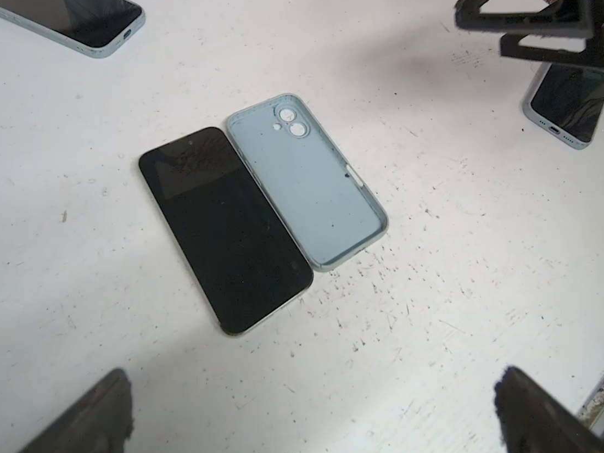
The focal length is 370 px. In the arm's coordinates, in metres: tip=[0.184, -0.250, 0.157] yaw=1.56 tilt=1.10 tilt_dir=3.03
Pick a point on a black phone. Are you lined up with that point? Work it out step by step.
Black phone: at (250, 266)
Going straight down, the gripper lands at: (257, 430)
Offset right in the picture ≈ -0.012 m
Offset up in the picture ≈ 0.089 m
Picture right, in the arm's axes = (cos(yaw), sin(yaw)) = (cos(1.56), sin(1.56)) = (0.011, 1.000)
Picture up, in the arm's axes = (-sin(yaw), cos(yaw)) = (-1.000, 0.011)
Move = offset right × picture right + offset up × picture up = -0.012 × (0.011, 1.000) + 0.089 × (-1.000, 0.011) = (-0.089, -0.011) m
Goal = tip + move = (0.184, -0.250) + (-0.089, -0.011) = (0.095, -0.261) m
Distance to move = √((-0.089)² + (-0.011)²) = 0.090 m
Lined up (within 0.02 m)? 0.090 ≥ 0.02, so no
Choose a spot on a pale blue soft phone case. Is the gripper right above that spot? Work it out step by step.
Pale blue soft phone case: at (326, 206)
Going straight down, the gripper lands at: (257, 430)
Offset right in the picture ≈ 0.045 m
Offset up in the picture ≈ 0.141 m
Picture right, in the arm's axes = (cos(yaw), sin(yaw)) = (cos(1.56), sin(1.56)) = (0.011, 1.000)
Picture up, in the arm's axes = (-sin(yaw), cos(yaw)) = (-1.000, 0.011)
Move = offset right × picture right + offset up × picture up = 0.045 × (0.011, 1.000) + 0.141 × (-1.000, 0.011) = (-0.141, 0.047) m
Goal = tip + move = (0.184, -0.250) + (-0.141, 0.047) = (0.043, -0.203) m
Distance to move = √((-0.141)² + 0.047²) = 0.149 m
Lined up (within 0.02 m)? 0.149 ≥ 0.02, so no
